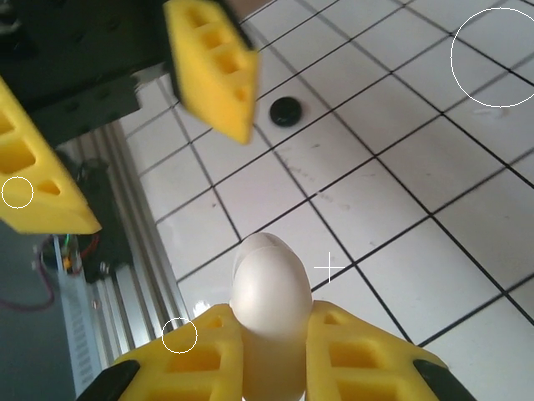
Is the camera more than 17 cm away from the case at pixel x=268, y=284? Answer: nope
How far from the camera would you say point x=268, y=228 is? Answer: 41.4 cm
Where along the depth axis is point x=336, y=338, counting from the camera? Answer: 7.1 cm
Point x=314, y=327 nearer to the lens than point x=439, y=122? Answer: yep
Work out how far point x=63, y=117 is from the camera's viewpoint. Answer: 15.8 cm
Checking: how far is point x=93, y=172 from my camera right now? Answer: 53.5 cm
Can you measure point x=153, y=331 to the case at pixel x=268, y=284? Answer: 37.3 cm
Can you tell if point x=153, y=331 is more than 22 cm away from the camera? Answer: yep
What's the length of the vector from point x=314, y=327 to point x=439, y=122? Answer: 41.0 cm
